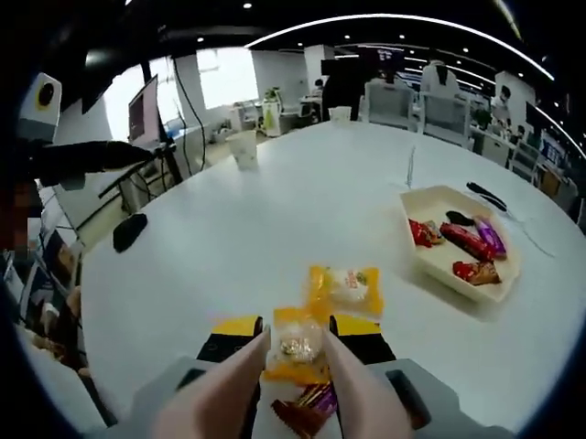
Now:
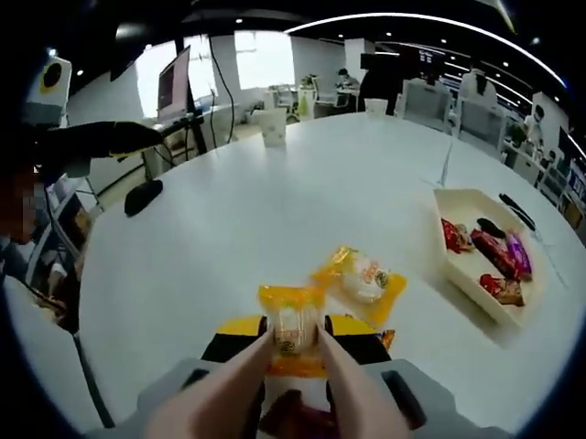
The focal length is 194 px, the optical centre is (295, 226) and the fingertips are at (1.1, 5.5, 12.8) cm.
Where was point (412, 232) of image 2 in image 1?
[384, 236]
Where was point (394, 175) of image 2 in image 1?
[363, 183]
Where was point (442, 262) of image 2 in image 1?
[414, 259]
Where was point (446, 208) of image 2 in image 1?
[413, 208]
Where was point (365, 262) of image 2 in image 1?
[343, 272]
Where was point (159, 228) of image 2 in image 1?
[149, 260]
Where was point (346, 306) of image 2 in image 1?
[339, 311]
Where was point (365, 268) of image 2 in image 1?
[346, 277]
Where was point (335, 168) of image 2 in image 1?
[308, 185]
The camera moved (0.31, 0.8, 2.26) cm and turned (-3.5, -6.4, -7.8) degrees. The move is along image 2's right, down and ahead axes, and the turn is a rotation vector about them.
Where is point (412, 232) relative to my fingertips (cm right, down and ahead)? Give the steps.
In image 1: (384, 236)
Lens distortion: too large to triangulate
Depth ≈ 18.9 cm
Right of the camera ≈ 13.1 cm
Down from the camera ≈ 0.7 cm
From the fingertips = (right, down, depth) − fingertips = (13.1, 0.7, 18.9) − (1.1, 5.5, 12.8) = (12.0, -4.8, 6.1) cm
Between the fingers? no
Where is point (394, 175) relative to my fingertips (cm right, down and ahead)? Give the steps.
In image 1: (363, 183)
Lens distortion: too large to triangulate
Depth ≈ 28.8 cm
Right of the camera ≈ 16.5 cm
Down from the camera ≈ -8.7 cm
From the fingertips = (right, down, depth) − fingertips = (16.5, -8.7, 28.8) − (1.1, 5.5, 12.8) = (15.4, -14.2, 16.0) cm
Between the fingers? no
